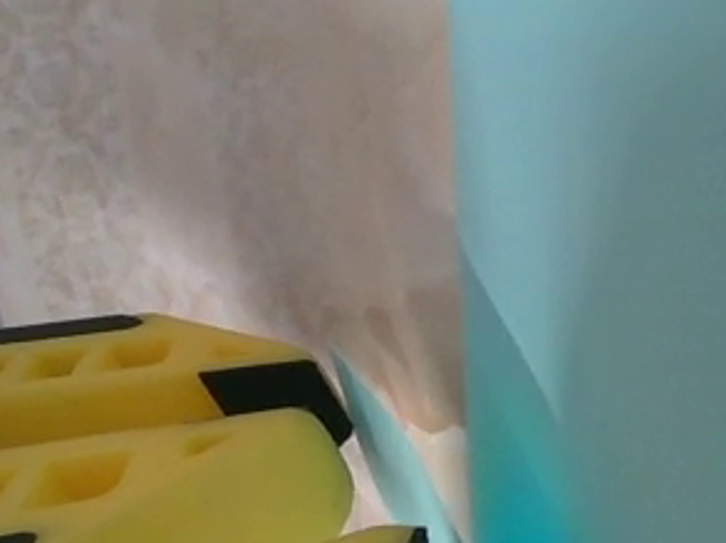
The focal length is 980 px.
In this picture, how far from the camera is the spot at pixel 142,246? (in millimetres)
~301 millimetres

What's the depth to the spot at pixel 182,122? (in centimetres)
~24.0 centimetres

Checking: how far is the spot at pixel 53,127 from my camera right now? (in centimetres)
~36.9 centimetres

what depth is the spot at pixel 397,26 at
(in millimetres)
~142 millimetres

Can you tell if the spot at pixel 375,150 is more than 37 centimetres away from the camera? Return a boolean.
false

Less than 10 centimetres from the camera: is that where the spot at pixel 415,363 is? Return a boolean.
false

